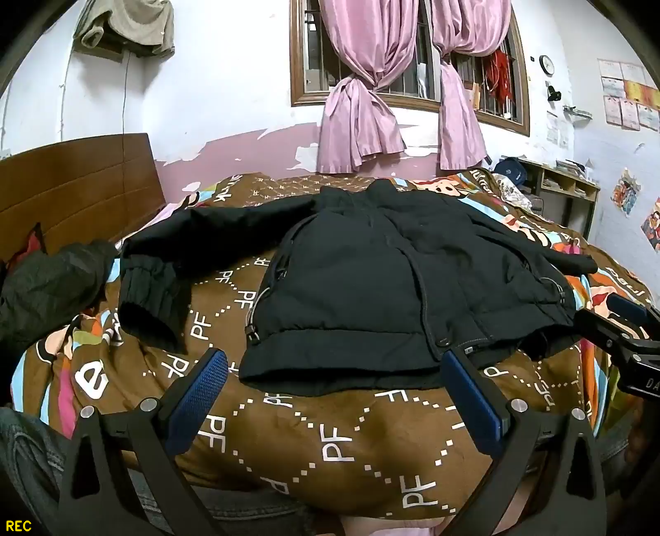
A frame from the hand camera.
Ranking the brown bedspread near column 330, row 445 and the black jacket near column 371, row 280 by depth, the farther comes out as the black jacket.
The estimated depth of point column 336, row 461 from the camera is 0.145 meters.
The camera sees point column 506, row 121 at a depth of 1.231 meters.
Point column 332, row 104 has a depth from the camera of 1.115 meters.
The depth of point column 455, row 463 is 0.125 meters.
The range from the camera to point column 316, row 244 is 0.296 meters.
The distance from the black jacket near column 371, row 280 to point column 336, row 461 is 0.167 meters.
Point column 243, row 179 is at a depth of 1.041 meters.
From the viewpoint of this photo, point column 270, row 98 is 1.097 meters away.
